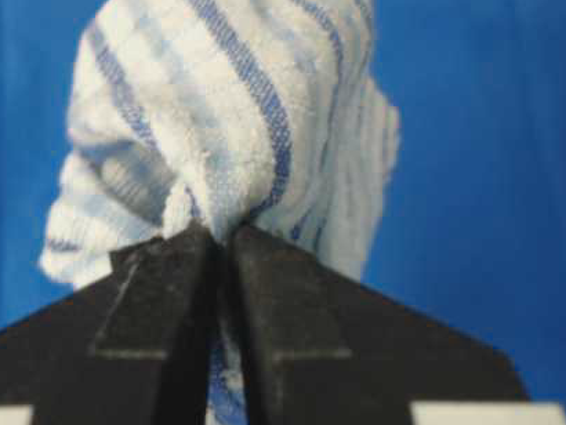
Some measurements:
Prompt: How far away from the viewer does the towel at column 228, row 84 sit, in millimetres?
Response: 142

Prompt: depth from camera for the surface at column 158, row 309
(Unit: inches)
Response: 4.1

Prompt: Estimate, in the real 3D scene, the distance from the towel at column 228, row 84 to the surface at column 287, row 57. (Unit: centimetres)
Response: 1.0

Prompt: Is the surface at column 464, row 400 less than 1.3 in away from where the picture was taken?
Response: No.

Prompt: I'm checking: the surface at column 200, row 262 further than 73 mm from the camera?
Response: Yes.

